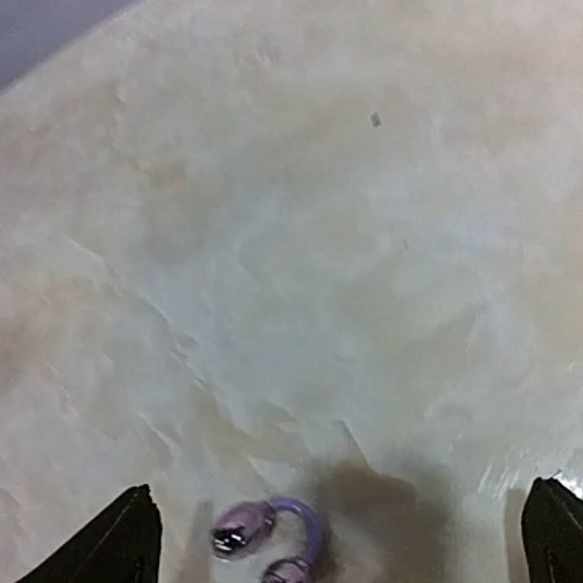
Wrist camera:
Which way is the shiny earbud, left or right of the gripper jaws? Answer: left
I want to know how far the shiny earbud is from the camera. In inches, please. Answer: 4.4
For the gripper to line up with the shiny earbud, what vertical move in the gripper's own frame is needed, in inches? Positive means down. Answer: 0.8
